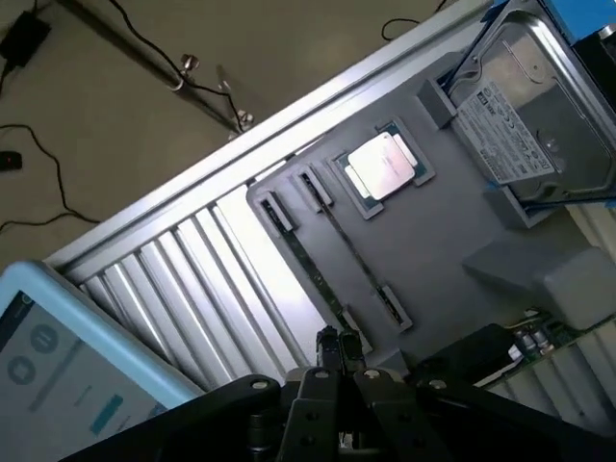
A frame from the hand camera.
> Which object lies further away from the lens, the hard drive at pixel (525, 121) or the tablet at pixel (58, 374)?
tablet
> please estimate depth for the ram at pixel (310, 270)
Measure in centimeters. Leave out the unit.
30.9
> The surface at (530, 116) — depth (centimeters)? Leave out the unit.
18.8
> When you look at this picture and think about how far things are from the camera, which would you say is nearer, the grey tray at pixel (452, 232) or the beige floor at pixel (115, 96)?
grey tray
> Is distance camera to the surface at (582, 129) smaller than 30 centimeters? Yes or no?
yes
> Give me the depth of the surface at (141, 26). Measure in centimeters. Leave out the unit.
116.1
